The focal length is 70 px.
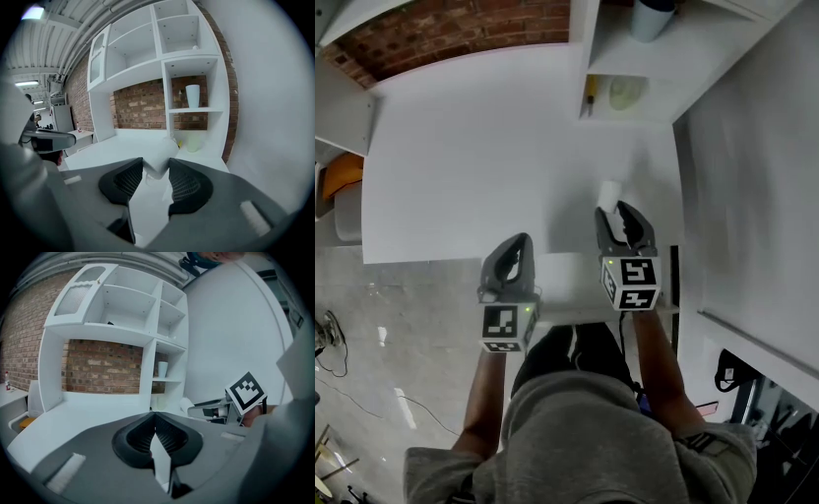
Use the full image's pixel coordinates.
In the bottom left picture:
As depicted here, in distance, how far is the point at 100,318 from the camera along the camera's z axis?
0.428 metres

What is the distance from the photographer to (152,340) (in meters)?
0.437

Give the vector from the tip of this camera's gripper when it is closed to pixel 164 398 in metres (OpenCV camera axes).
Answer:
(0.047, 0.110, 0.437)

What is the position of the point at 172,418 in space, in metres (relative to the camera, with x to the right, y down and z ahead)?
(0.019, 0.052, 0.084)

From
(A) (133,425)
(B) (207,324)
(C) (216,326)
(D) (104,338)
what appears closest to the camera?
(A) (133,425)

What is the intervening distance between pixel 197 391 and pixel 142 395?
0.650 metres

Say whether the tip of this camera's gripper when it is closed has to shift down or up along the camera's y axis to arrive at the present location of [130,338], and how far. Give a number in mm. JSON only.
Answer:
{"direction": "up", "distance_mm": 312}

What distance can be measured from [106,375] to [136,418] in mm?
662

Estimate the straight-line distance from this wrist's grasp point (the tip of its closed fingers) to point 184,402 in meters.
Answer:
0.159

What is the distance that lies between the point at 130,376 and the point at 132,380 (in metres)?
0.040

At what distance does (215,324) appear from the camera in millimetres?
596

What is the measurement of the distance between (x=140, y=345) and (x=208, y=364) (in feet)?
2.374

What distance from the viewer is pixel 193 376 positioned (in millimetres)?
876

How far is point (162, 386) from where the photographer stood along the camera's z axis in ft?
2.879

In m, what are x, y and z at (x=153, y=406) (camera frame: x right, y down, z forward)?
(-0.025, 0.244, 0.590)

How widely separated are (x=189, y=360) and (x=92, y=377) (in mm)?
1095

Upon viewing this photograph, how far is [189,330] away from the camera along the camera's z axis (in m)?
0.906

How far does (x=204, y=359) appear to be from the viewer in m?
0.750

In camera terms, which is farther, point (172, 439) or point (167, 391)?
point (167, 391)

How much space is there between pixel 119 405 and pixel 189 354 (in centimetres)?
99.0

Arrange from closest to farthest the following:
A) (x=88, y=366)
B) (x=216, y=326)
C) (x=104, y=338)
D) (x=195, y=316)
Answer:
(x=104, y=338) < (x=88, y=366) < (x=216, y=326) < (x=195, y=316)

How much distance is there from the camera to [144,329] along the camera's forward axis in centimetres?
59.6

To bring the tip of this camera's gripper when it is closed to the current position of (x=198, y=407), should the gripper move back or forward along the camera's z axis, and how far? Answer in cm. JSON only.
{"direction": "forward", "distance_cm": 6.1}

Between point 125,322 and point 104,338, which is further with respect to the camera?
point 125,322

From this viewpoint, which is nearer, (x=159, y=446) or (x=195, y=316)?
(x=159, y=446)

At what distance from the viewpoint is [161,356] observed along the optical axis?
0.814 meters

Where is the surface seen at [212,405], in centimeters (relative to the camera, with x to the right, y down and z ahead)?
(13.0, 6.7, 14.5)
